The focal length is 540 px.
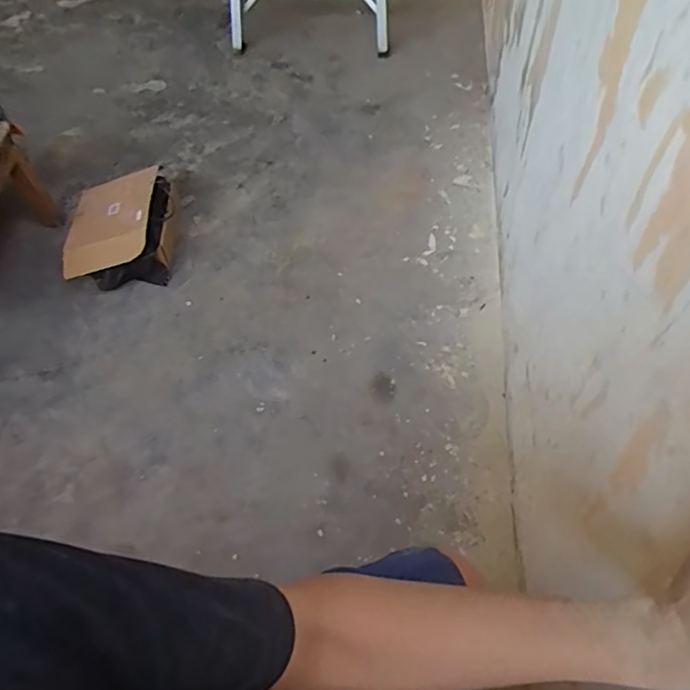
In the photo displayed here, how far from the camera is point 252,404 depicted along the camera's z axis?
1.255m

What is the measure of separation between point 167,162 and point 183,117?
278 mm

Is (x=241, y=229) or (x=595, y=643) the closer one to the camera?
(x=595, y=643)

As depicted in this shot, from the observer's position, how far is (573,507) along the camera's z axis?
0.743m

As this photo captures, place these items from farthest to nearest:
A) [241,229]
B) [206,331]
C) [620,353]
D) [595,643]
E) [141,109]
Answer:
1. [141,109]
2. [241,229]
3. [206,331]
4. [620,353]
5. [595,643]

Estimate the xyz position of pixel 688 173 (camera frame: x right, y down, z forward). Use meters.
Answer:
(0.312, -0.155, 0.492)

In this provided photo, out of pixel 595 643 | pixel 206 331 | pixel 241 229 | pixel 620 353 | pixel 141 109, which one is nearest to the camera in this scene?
pixel 595 643

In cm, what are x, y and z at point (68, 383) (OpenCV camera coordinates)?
(-66.7, 9.3, 130.8)

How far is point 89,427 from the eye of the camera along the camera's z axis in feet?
4.068

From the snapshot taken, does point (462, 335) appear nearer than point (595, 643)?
No

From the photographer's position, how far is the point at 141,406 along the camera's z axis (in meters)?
1.269

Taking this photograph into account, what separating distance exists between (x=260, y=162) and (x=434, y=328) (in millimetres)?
876

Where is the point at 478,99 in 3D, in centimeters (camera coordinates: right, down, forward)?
(47.3, -86.7, 191.8)

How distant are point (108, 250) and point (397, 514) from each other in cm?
98.7

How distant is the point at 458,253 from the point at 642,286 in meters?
0.952

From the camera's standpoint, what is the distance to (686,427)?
458 millimetres

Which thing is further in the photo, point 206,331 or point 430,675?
point 206,331

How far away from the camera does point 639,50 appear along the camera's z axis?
2.028ft

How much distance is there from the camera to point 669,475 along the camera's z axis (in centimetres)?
48.8

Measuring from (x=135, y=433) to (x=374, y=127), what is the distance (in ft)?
4.266

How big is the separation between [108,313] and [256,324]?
16.47 inches

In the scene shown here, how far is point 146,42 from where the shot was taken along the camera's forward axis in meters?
2.259

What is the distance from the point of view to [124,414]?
1.259m
